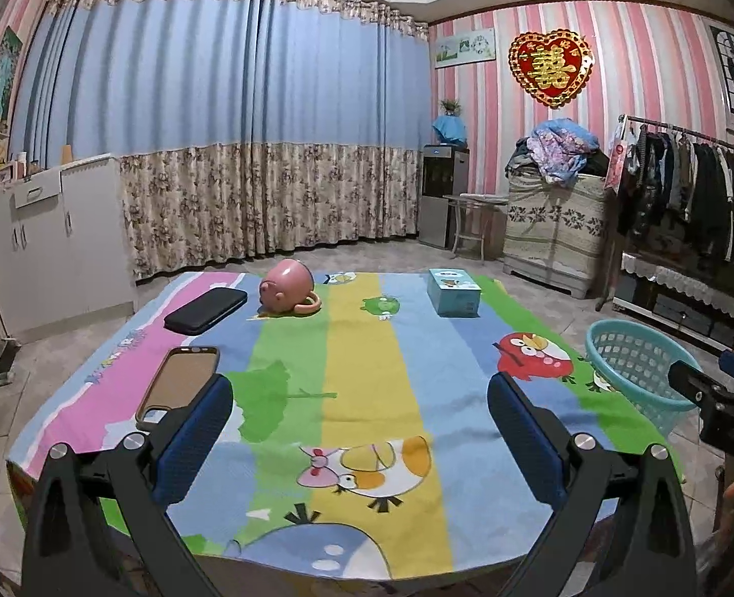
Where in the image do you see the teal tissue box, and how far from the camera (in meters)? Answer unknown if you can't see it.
<453, 299>, 0.495 metres
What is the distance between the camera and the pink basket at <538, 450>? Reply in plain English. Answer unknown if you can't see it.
unknown
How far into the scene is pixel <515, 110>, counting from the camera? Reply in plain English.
The distance from the camera to pixel <515, 110> comes out to 2.246 metres.
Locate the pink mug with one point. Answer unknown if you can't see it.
<288, 294>
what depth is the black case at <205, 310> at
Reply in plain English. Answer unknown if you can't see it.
The depth of the black case at <205, 310> is 0.457 metres.
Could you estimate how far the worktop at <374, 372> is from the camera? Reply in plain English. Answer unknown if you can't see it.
The range from the camera to the worktop at <374, 372> is 0.357 metres.
